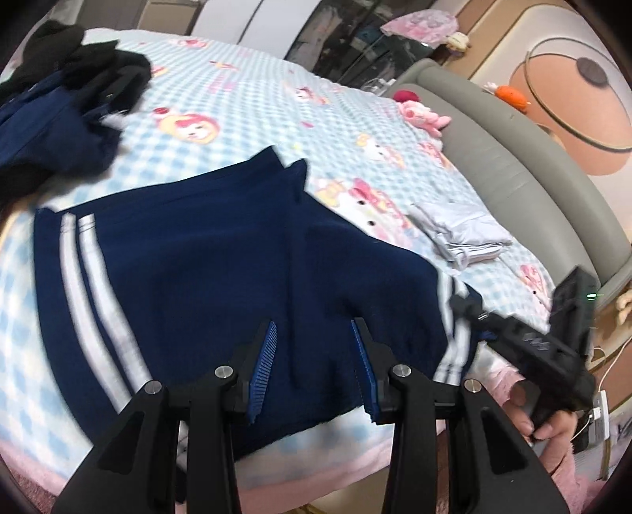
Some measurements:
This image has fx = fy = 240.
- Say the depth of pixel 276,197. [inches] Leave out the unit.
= 9.3
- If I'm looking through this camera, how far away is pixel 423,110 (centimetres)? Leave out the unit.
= 78.4
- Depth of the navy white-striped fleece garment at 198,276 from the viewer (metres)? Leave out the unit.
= 0.162
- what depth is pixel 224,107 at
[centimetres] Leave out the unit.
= 38.4
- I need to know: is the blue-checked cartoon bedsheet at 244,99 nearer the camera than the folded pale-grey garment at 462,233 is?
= No
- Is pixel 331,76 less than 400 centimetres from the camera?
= Yes
